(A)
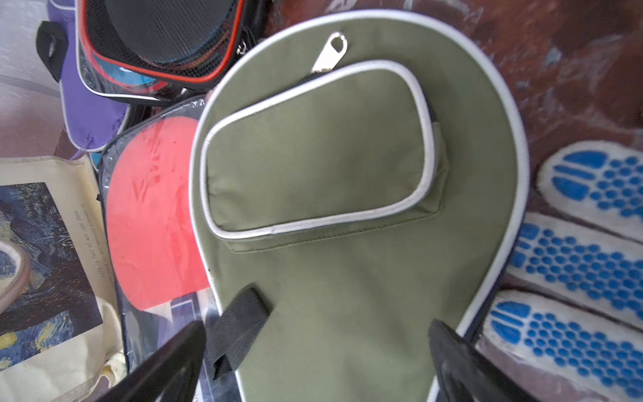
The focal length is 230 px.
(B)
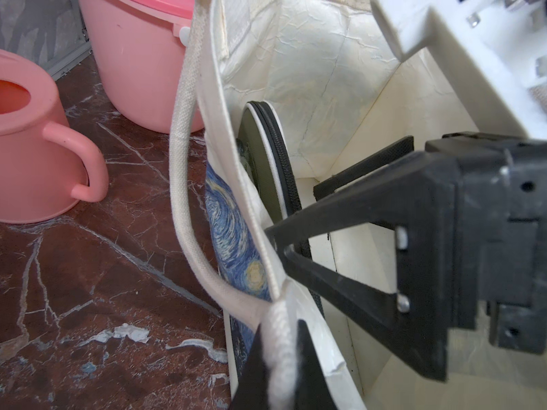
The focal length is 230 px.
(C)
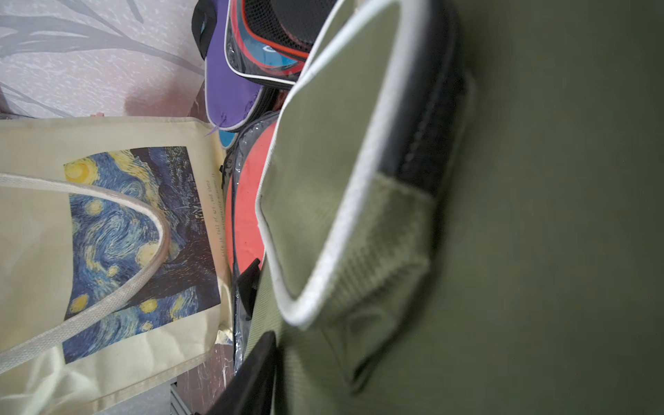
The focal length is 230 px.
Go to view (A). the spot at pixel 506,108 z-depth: 0.098 m.
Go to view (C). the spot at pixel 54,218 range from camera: 0.265 m.
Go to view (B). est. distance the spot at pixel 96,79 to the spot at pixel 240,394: 0.480 m.
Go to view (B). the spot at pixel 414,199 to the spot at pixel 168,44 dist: 0.282 m.
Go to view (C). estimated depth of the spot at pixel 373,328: 0.066 m.
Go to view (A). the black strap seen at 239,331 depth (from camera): 0.140 m.
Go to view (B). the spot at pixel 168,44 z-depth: 0.245 m.
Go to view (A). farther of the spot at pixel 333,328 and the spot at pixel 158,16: The spot at pixel 158,16.
